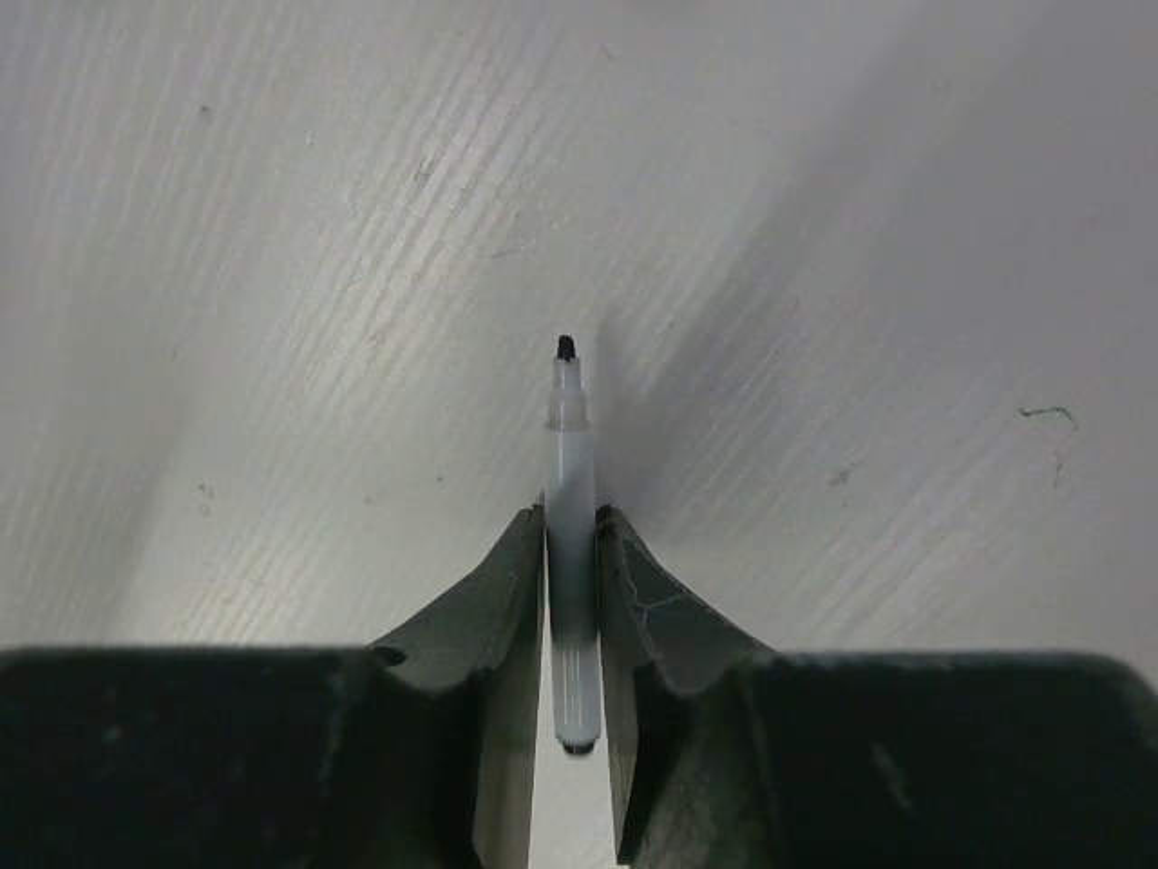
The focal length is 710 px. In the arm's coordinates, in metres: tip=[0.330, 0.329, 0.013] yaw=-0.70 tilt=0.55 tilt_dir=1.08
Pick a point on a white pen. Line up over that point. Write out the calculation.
White pen: at (569, 496)
Spot straight below the gripper: (570, 516)
Offset right in the picture ≈ 0.003 m
Offset up in the picture ≈ 0.015 m
Picture right, in the arm's axes = (cos(yaw), sin(yaw)) = (cos(-0.70), sin(-0.70)) = (0.765, -0.644)
Picture up, in the arm's axes = (-sin(yaw), cos(yaw)) = (0.644, 0.765)
Move = offset right × picture right + offset up × picture up = 0.003 × (0.765, -0.644) + 0.015 × (0.644, 0.765) = (0.012, 0.010) m
New position = tip + move = (0.330, 0.329) + (0.012, 0.010) = (0.342, 0.339) m
Distance to move = √(0.012² + 0.010²) = 0.016 m
Lined up already (within 0.02 m)? 0.016 < 0.02, so yes
